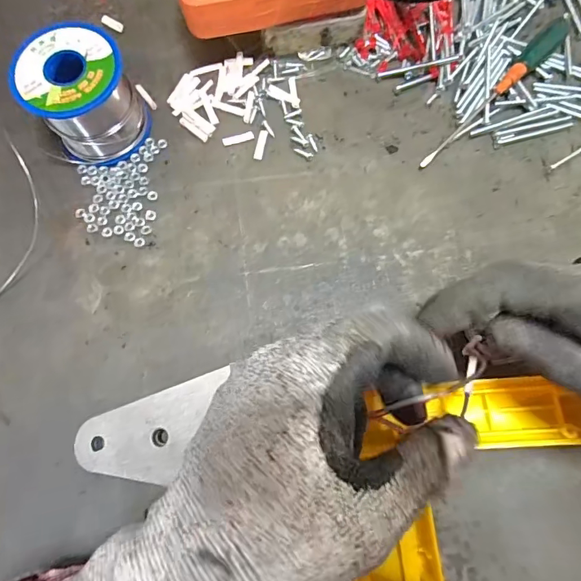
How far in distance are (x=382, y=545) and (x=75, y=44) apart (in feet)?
0.982

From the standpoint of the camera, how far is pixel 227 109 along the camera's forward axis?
0.312 meters

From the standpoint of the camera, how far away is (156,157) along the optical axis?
307mm

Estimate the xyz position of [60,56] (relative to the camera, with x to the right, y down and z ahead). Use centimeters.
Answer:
(-14.0, -14.2, 25.6)

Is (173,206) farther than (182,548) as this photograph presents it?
Yes

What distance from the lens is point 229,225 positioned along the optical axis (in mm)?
299

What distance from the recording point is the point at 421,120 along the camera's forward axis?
0.318 meters

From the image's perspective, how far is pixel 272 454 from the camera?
0.148m

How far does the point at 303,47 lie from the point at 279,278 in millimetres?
175

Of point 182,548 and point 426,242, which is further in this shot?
point 426,242

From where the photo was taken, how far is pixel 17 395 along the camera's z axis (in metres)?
0.270

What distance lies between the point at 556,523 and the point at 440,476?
0.477ft

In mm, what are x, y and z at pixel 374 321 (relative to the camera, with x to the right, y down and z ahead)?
(32, 11, 172)

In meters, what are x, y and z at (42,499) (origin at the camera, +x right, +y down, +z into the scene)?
(-0.139, 0.115, 0.258)

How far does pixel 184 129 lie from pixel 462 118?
0.197m

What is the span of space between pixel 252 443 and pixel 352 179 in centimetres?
20.8

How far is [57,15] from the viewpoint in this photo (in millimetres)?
332

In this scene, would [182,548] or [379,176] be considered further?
[379,176]

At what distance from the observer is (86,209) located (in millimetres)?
297

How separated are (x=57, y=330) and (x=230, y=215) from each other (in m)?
0.131

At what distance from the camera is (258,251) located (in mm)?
297
